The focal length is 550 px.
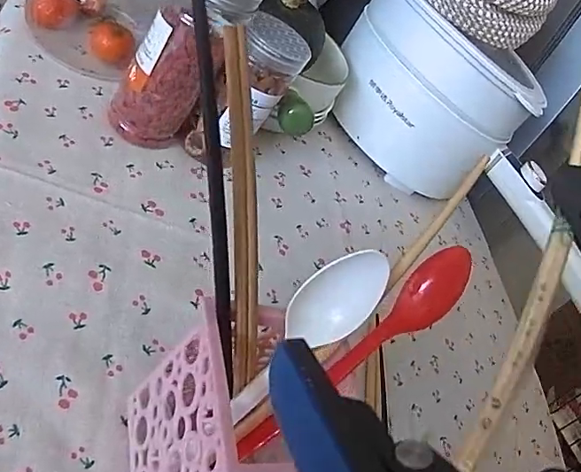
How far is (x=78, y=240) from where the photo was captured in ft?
1.032

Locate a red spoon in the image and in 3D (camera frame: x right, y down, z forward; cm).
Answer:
(421,291), at (5.8, 2.4, 23.4)

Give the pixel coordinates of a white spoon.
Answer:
(332, 294)

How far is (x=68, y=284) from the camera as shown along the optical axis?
293mm

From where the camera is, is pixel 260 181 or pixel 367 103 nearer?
pixel 260 181

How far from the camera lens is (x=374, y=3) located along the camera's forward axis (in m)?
0.558

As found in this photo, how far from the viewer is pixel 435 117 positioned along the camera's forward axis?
53.2cm

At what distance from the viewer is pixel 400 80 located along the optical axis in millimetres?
529

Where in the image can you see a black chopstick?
[210, 148]

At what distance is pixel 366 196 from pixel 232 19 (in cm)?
27.0

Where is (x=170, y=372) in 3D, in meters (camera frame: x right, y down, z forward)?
(-0.053, 0.064, 0.244)

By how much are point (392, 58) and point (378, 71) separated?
0.022 m

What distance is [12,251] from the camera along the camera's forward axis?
28.1cm

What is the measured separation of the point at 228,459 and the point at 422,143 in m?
0.442

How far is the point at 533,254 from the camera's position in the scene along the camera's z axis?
1585 millimetres

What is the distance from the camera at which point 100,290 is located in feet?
1.001

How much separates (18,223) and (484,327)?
46.2 cm

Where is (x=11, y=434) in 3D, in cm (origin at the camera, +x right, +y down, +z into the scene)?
(-12.7, 9.9, 22.5)

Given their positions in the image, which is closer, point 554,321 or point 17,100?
point 17,100

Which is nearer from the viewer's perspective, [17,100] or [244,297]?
[244,297]
